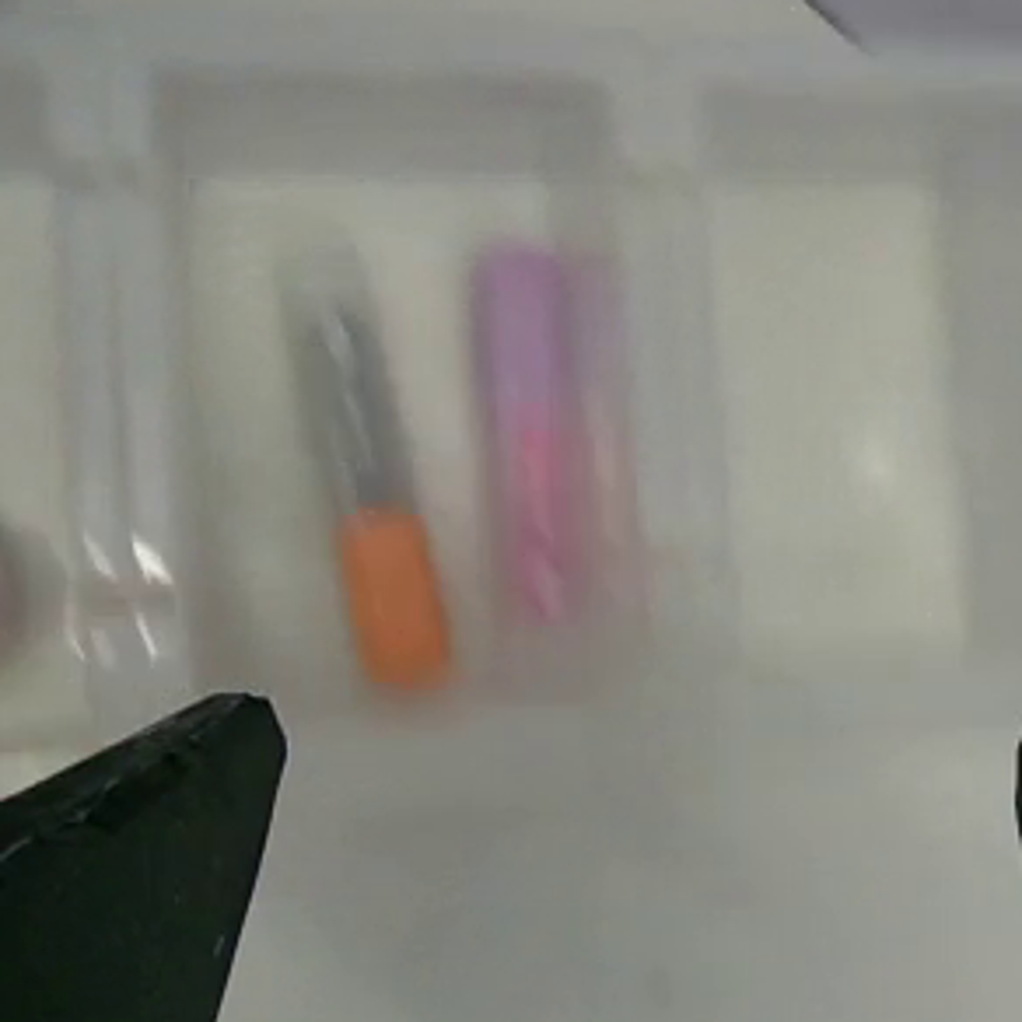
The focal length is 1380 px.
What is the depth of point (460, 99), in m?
0.324
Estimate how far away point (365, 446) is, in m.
0.365
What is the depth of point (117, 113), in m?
0.284
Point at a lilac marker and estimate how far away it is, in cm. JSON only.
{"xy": [526, 299], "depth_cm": 36.9}
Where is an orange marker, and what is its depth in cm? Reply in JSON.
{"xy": [393, 596], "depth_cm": 35.9}
